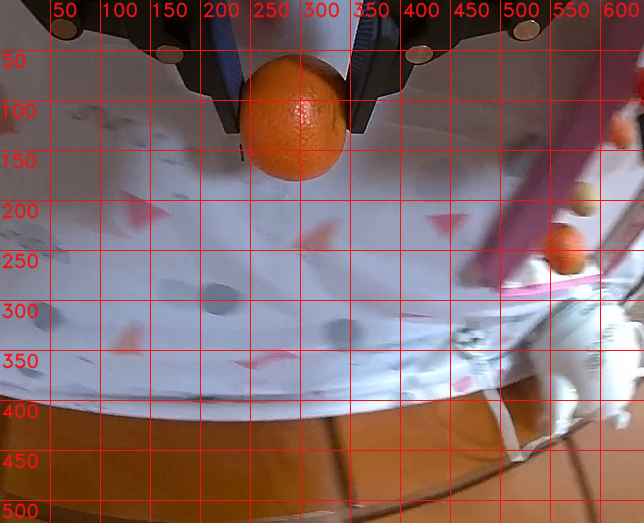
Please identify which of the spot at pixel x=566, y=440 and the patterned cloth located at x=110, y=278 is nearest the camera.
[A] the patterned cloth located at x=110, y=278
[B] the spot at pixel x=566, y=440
[A] the patterned cloth located at x=110, y=278
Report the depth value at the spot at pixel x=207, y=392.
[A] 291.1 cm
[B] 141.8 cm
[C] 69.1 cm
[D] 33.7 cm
[D] 33.7 cm
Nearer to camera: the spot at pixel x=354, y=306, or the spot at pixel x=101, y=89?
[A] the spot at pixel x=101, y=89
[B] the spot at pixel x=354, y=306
[A] the spot at pixel x=101, y=89
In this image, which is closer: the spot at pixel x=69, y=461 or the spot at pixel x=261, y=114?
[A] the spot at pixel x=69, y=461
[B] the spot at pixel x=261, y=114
[B] the spot at pixel x=261, y=114
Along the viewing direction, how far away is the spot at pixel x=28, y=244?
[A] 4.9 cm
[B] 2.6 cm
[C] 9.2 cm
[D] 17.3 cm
[D] 17.3 cm
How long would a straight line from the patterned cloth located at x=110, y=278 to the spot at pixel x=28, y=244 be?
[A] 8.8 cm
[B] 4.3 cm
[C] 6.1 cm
[C] 6.1 cm
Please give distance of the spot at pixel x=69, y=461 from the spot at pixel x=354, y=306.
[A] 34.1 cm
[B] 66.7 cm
[A] 34.1 cm
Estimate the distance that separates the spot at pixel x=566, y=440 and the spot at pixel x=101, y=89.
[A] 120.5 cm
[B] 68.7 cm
[B] 68.7 cm
